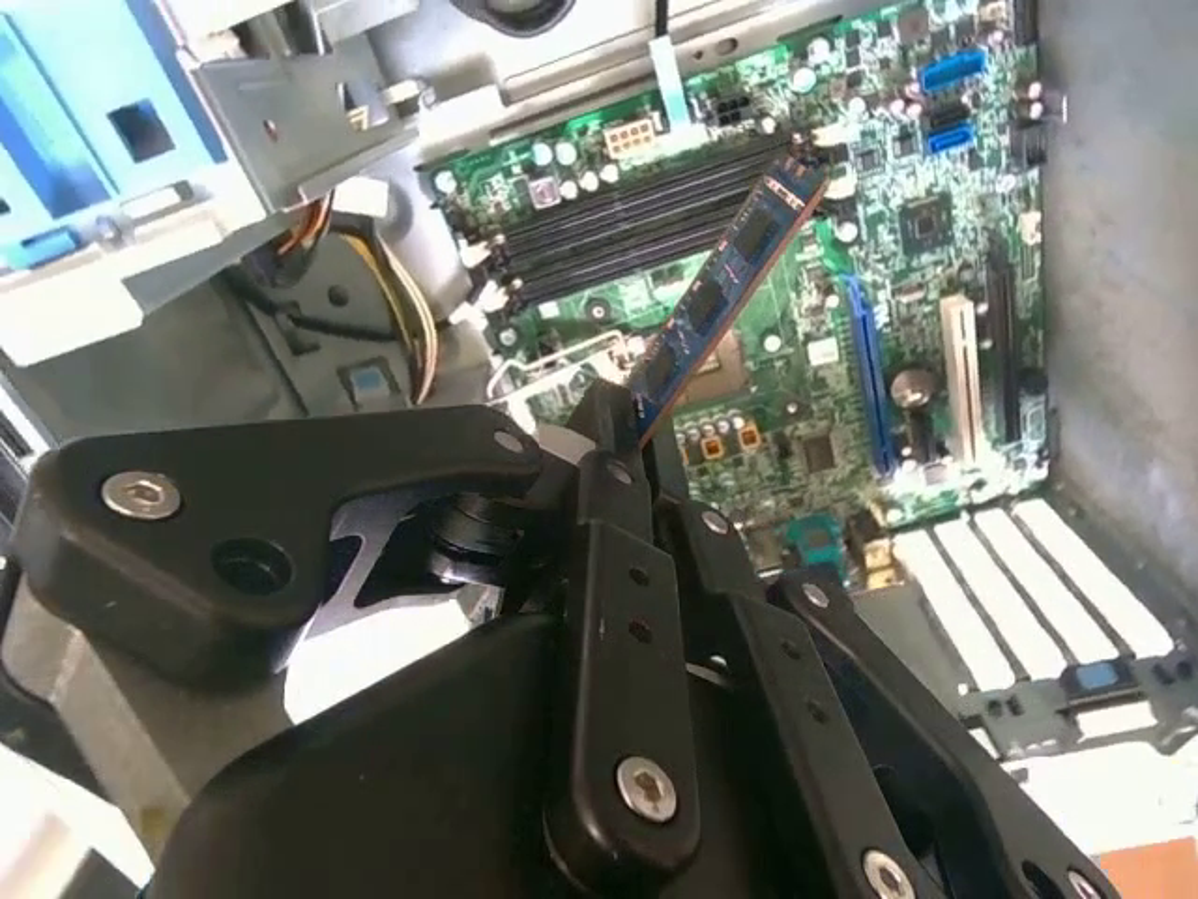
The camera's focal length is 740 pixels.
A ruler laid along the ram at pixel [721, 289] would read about 5.3 centimeters.
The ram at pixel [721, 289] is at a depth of 13.8 centimeters.
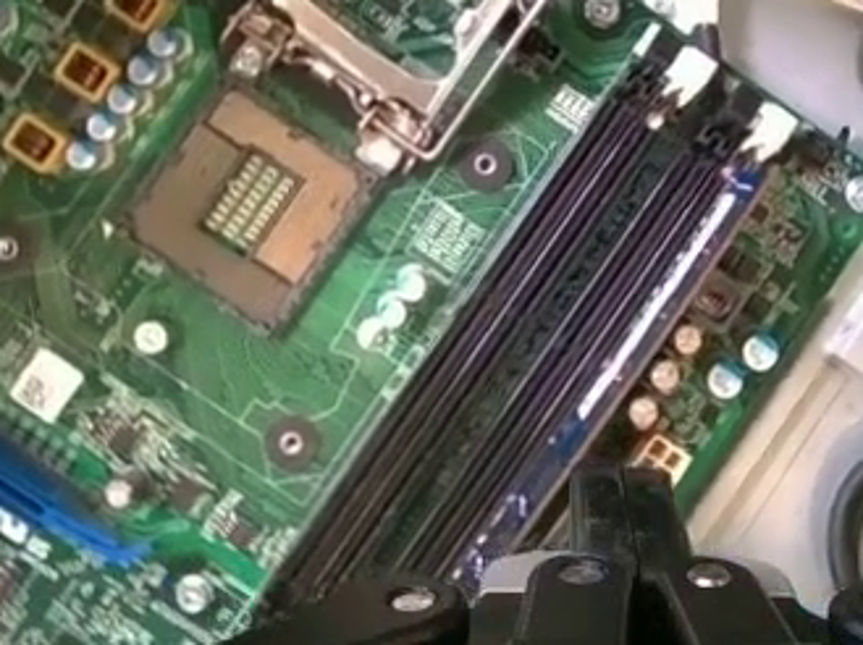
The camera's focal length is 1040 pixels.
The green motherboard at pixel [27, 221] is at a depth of 22.4 centimeters.
